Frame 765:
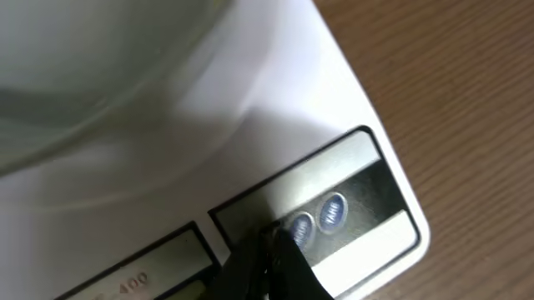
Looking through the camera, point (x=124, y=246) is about 9.1 centimeters away.
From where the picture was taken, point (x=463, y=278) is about 12.6 centimeters away.
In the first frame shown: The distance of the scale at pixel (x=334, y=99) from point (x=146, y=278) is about 9.3 centimeters.
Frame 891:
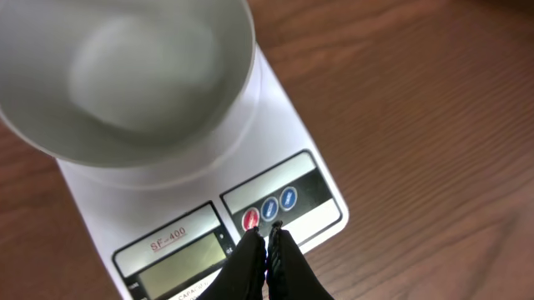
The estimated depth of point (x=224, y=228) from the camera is 17.4 centimeters.
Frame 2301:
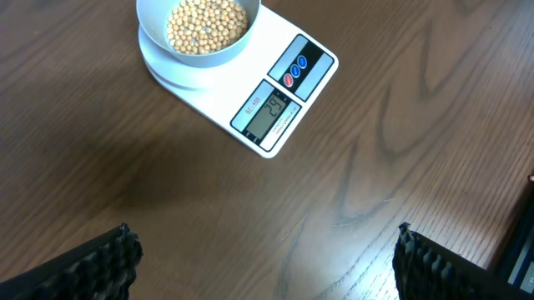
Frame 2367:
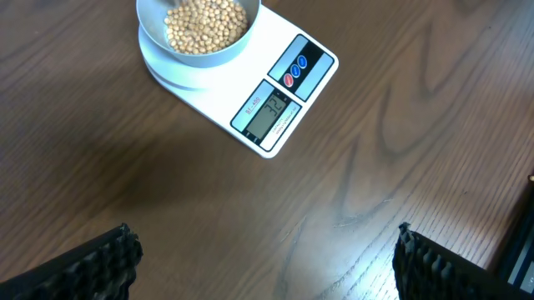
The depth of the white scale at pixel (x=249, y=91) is 30.6 centimeters.
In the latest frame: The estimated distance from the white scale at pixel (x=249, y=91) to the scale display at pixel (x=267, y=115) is 3.4 centimeters.
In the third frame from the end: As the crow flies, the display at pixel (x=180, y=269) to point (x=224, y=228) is 3.6 centimeters.
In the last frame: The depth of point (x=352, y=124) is 32.5 centimeters.
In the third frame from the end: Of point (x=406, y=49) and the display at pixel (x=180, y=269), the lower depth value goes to the display at pixel (x=180, y=269).
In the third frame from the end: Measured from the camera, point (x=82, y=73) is 15.7 centimeters away.
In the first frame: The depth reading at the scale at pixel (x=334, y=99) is 10.3 centimeters.
